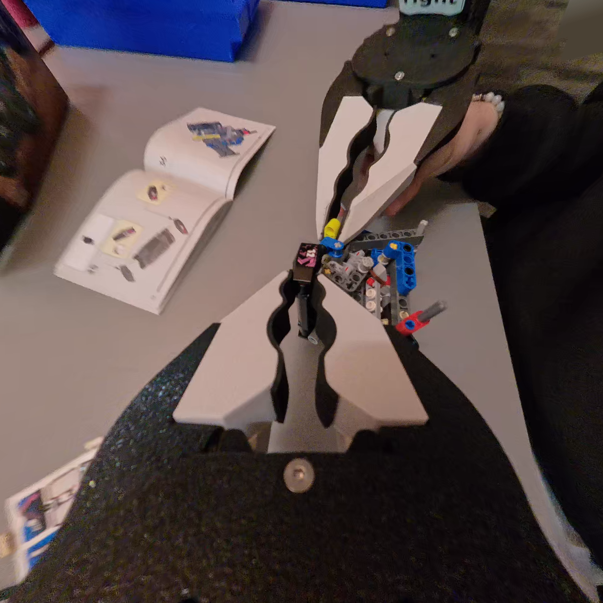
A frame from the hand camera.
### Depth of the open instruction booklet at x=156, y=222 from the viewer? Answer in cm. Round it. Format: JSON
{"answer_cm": 23}

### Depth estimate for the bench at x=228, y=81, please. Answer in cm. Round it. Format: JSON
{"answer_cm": 35}

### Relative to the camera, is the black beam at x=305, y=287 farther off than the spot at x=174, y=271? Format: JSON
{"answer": false}

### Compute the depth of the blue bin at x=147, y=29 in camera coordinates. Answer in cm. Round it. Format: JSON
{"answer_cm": 34}

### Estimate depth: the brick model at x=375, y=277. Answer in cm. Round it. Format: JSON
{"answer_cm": 15}

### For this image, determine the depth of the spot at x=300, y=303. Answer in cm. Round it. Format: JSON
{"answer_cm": 14}

